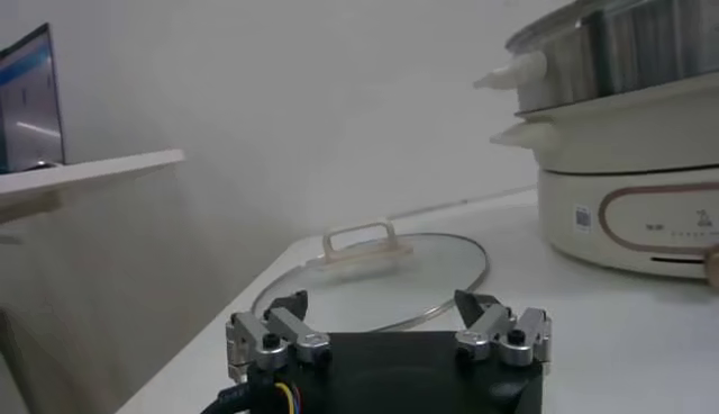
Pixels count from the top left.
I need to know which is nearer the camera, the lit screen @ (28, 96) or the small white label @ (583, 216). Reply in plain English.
Between the lit screen @ (28, 96) and the small white label @ (583, 216), the lens is nearest to the small white label.
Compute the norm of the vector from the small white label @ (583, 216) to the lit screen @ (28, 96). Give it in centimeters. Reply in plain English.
The 3D distance between the small white label @ (583, 216) and the lit screen @ (28, 96) comes to 102.3 centimeters.
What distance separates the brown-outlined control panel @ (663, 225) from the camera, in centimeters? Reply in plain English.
The distance from the camera to the brown-outlined control panel @ (663, 225) is 27.1 centimeters.
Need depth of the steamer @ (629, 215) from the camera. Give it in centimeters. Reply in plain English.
Relative to the camera, the steamer @ (629, 215) sits at a depth of 28.8 centimeters.
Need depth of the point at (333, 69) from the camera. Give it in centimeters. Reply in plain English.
Looking through the camera, the point at (333, 69) is about 72.5 centimeters away.
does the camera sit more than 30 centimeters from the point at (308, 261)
Yes.
